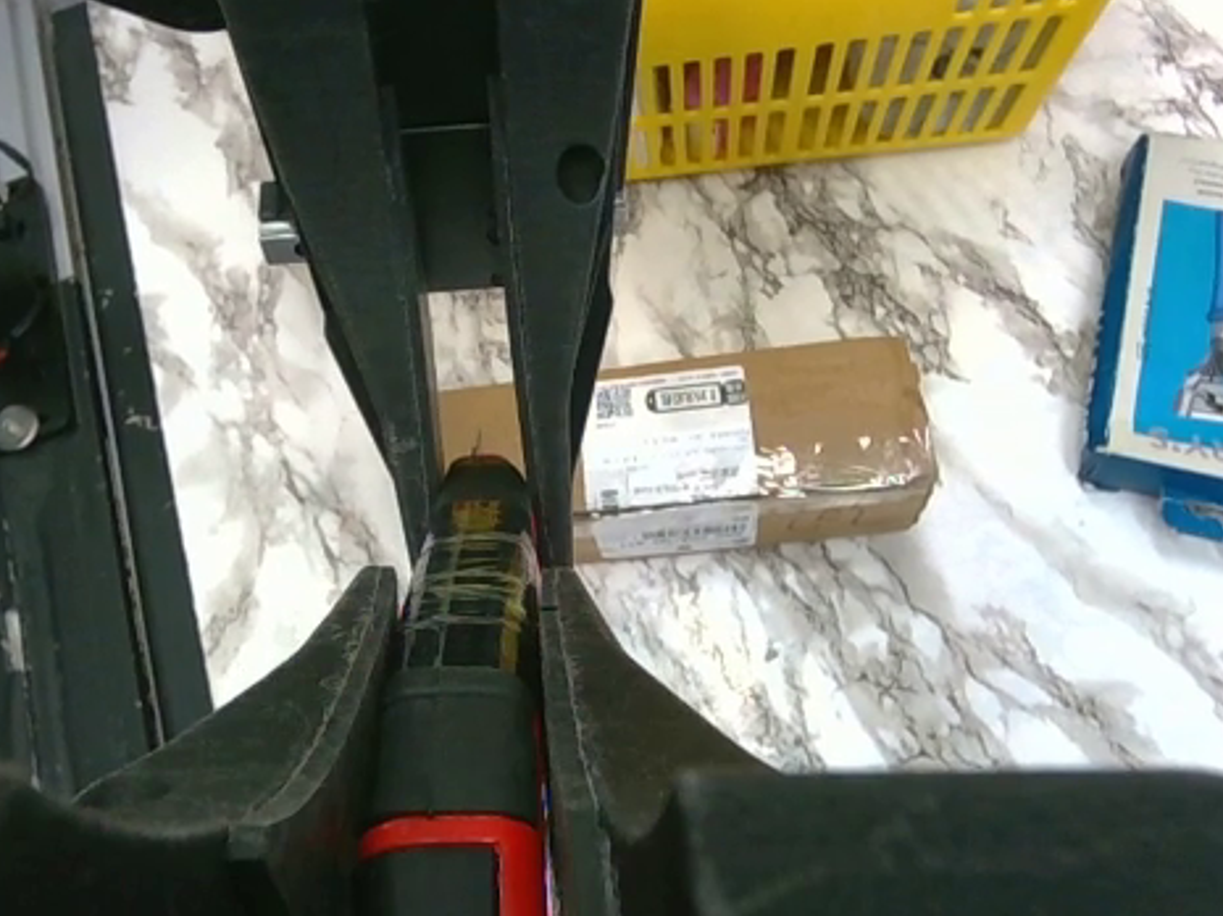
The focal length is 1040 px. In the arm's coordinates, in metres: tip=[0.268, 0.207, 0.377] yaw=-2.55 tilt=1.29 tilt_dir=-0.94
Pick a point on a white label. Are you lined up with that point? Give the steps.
White label: at (671, 438)
Going straight down, the gripper lands at: (475, 594)
Error right in the image ~ 0.032 m
Error up in the image ~ 0.153 m
Image right, in the arm's axes = (cos(yaw), sin(yaw)) = (cos(-2.55), sin(-2.55)) = (-0.830, -0.558)
Image up, in the arm's axes = (-sin(yaw), cos(yaw)) = (0.558, -0.830)
Move = error right * image right + error up * image up = 0.032 * (-0.830, -0.558) + 0.153 * (0.558, -0.830) = (0.059, -0.145) m
New position = tip + move = (0.268, 0.207) + (0.059, -0.145) = (0.327, 0.062) m
Length of the move = sqrt(0.059**2 + (-0.145)**2) = 0.157 m
Lined up (within 0.02 m)? 0.157 >= 0.02, so no
